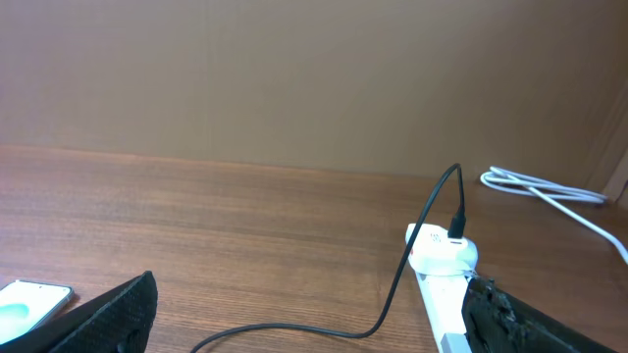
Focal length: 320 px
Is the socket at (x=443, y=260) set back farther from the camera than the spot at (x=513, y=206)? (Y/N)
N
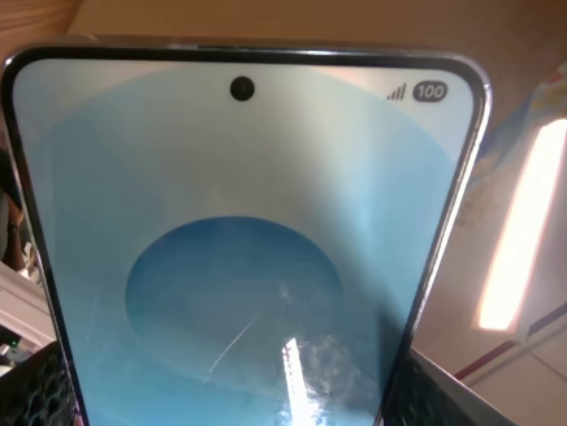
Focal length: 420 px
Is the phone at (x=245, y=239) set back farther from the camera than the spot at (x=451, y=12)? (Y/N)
N
